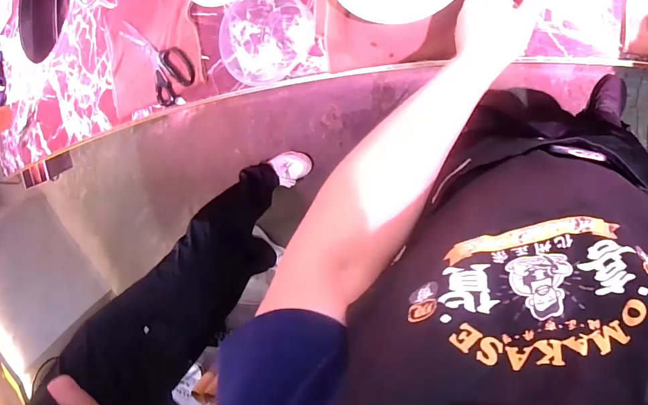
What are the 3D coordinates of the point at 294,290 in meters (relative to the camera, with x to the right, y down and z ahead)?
(-0.024, 0.066, 0.311)

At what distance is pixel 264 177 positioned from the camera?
1.533 m

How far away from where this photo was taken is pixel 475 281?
235mm

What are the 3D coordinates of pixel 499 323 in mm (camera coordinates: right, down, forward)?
(96, 68, 208)

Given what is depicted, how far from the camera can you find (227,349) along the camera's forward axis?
294 millimetres

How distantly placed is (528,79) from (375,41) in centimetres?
82.0

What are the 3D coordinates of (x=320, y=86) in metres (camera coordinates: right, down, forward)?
(-0.028, -0.401, 1.414)

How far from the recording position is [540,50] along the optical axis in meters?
0.440

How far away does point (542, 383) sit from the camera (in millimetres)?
163

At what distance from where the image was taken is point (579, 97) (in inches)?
41.93

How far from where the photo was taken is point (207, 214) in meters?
1.285

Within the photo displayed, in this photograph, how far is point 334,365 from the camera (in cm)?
23.9

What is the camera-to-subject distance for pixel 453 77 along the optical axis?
0.369m

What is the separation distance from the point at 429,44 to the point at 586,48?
7.91 inches

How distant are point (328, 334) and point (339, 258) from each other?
7.0 centimetres
